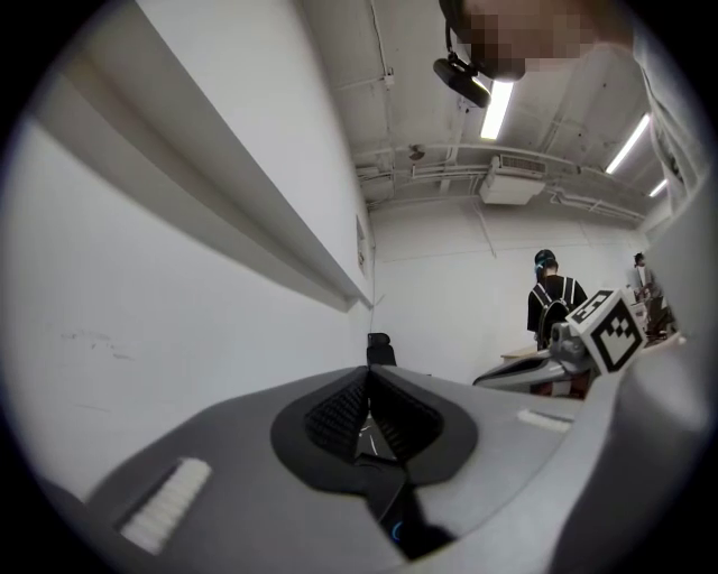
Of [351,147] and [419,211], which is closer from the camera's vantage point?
[351,147]

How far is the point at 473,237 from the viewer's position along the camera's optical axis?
2062 mm

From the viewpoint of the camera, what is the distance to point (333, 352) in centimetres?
106.4

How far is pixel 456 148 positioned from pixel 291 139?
82.42 inches

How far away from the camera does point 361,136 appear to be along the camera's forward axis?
1.42m

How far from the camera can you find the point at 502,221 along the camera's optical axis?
6.689 feet

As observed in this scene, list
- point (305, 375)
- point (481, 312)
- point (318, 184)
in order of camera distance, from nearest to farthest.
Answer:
point (318, 184), point (305, 375), point (481, 312)

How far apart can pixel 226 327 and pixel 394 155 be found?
2083mm

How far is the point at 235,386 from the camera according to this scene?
350 mm

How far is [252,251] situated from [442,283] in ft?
6.65

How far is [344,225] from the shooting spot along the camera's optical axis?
3.397 feet

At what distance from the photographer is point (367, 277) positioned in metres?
1.77

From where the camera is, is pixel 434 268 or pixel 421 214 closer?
pixel 434 268

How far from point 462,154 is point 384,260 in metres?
1.86

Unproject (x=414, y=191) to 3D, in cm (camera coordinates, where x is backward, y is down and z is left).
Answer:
(-229.6, -143.1, -79.3)

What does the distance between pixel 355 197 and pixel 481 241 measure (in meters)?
1.82

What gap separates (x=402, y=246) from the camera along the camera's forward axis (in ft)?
7.29

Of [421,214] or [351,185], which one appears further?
[421,214]

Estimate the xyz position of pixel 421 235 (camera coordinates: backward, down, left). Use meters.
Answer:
(-2.207, -0.688, -0.817)

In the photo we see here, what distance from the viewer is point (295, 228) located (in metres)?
0.54

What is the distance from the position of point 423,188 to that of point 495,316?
2.05 metres

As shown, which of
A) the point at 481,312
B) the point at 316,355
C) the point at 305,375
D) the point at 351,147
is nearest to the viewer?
the point at 305,375

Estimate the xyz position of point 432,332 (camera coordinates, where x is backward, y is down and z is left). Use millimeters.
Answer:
(-1858, 547, -825)
